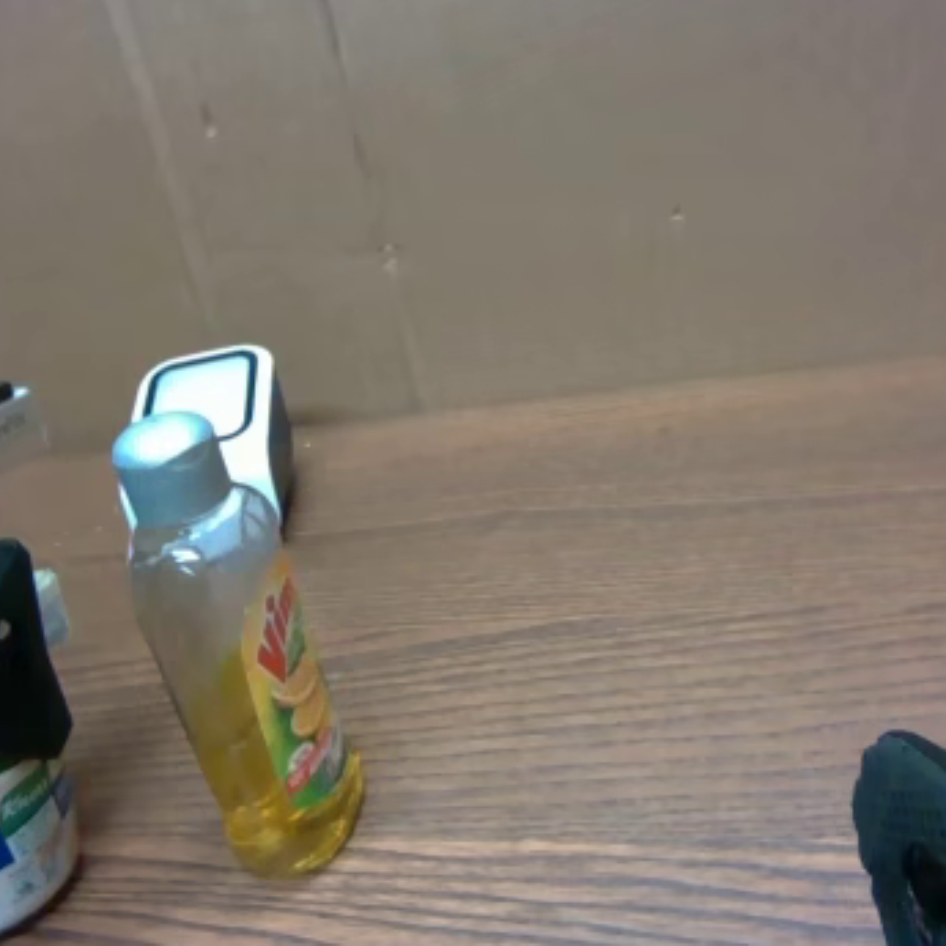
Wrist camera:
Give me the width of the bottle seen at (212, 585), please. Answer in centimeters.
4.7 cm.

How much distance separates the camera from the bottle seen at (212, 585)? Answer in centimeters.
26.3 cm.

